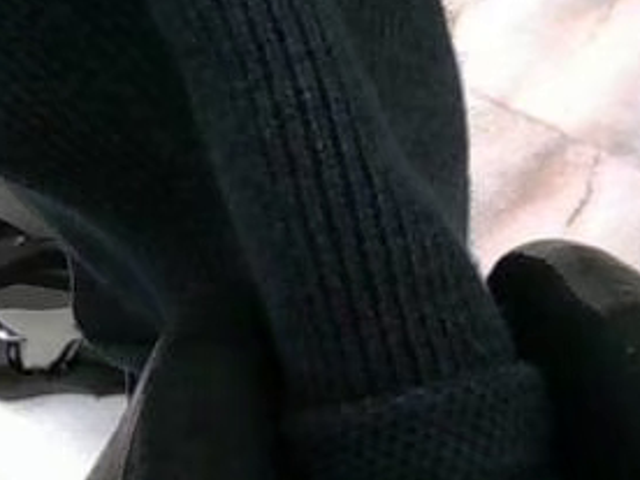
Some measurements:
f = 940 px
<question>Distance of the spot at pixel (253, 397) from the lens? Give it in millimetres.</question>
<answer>Approximately 73 millimetres.</answer>
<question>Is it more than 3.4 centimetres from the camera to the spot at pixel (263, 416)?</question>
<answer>yes</answer>
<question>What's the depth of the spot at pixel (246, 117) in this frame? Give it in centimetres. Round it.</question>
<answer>7 centimetres, roughly.</answer>
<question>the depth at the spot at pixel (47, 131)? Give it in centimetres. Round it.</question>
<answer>It's roughly 9 centimetres from the lens.</answer>
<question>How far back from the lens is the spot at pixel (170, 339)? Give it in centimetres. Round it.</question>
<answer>It's roughly 8 centimetres from the lens.</answer>
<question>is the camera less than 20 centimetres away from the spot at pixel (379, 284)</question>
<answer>yes</answer>
